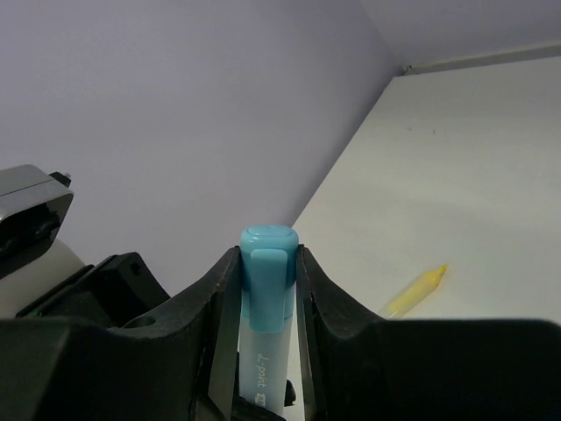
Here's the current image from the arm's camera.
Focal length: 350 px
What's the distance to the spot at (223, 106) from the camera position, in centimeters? about 58 centimeters
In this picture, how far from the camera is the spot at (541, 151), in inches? about 16 inches
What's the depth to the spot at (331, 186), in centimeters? about 66 centimeters
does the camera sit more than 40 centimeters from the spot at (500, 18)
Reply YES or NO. YES
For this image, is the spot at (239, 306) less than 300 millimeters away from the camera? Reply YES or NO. YES
